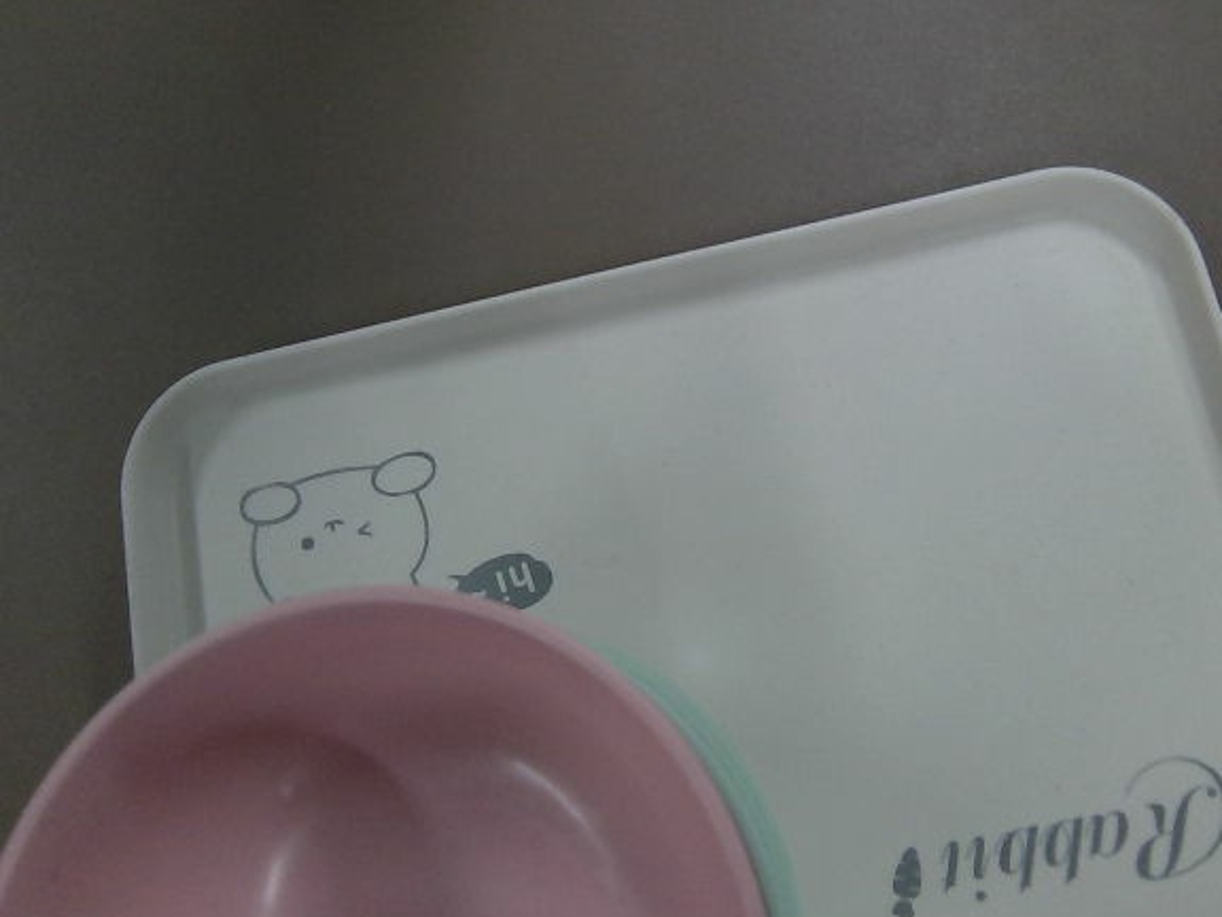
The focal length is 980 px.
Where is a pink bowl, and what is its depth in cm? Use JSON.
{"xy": [406, 816], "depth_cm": 21.9}
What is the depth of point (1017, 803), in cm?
24.9
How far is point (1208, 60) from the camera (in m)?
0.283
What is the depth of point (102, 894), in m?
0.192
